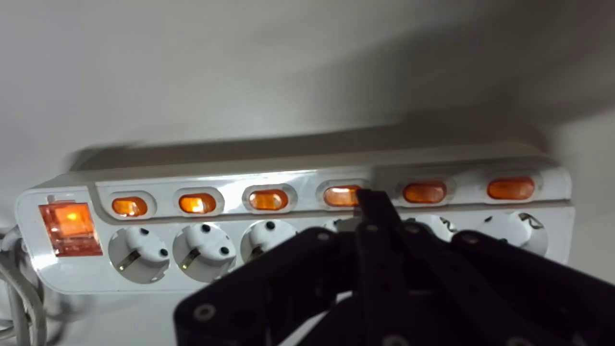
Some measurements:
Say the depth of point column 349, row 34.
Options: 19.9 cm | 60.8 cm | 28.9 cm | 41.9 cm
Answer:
19.9 cm
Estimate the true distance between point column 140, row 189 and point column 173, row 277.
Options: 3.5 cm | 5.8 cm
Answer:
5.8 cm
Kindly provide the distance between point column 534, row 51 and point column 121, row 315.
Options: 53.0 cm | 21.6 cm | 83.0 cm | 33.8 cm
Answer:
33.8 cm
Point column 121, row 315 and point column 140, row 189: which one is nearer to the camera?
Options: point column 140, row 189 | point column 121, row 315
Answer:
point column 140, row 189
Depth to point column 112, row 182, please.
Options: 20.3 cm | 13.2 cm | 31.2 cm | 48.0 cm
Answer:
20.3 cm
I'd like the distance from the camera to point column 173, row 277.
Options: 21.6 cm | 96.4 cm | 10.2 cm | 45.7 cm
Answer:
21.6 cm
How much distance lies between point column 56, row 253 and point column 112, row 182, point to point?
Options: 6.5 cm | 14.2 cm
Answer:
6.5 cm
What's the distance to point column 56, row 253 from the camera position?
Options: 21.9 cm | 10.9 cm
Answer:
21.9 cm
